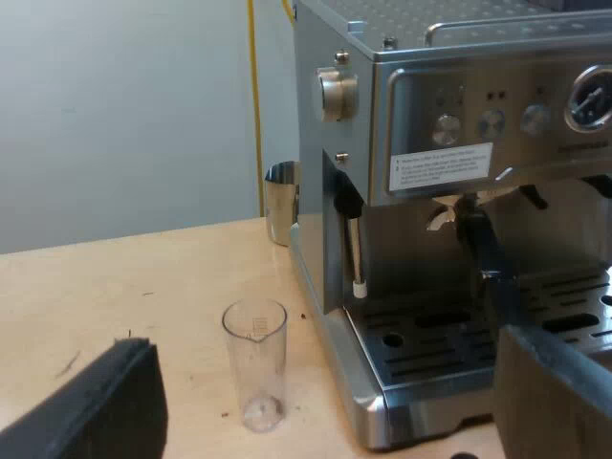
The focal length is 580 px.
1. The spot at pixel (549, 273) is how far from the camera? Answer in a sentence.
Measured from the camera, the spot at pixel (549, 273) is 23.5in away.
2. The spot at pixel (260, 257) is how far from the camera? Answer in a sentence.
Measured from the camera, the spot at pixel (260, 257) is 28.7in away.
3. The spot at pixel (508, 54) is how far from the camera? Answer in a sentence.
Measured from the camera, the spot at pixel (508, 54) is 13.6in away.
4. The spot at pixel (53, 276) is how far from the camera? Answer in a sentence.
Measured from the camera, the spot at pixel (53, 276) is 27.6in away.
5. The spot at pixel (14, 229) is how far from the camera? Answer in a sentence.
Measured from the camera, the spot at pixel (14, 229) is 45.6in away.
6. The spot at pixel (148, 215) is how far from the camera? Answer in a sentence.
Measured from the camera, the spot at pixel (148, 215) is 49.8in away.
